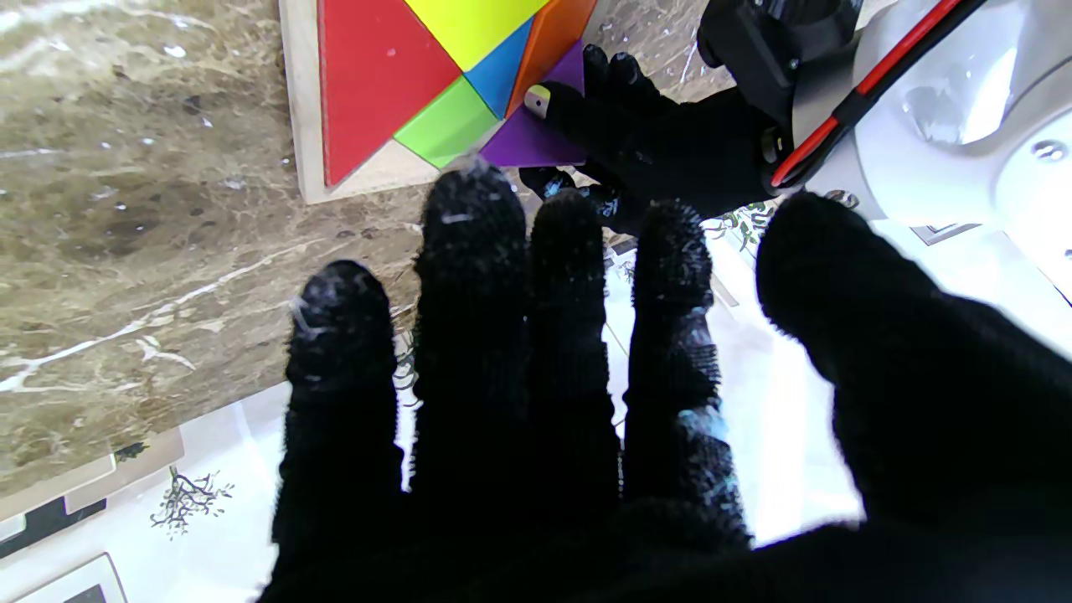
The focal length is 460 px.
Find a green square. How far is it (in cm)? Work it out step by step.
Position in the image: (452, 122)
Opposite edges: (416, 154), (481, 98)
Apparent size = √((481 - 416)² + (154 - 98)²) = 86 px
Real size ≈ 4.9 cm
Depth = focal length × real size / apparent size = 460 × 4.9 / 86 = 26.2 cm
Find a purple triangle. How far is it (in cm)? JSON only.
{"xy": [526, 145], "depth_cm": 23.9}
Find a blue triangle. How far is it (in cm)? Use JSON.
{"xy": [492, 76], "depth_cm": 24.2}
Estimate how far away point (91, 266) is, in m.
0.230
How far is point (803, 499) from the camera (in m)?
0.555
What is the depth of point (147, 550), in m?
0.375
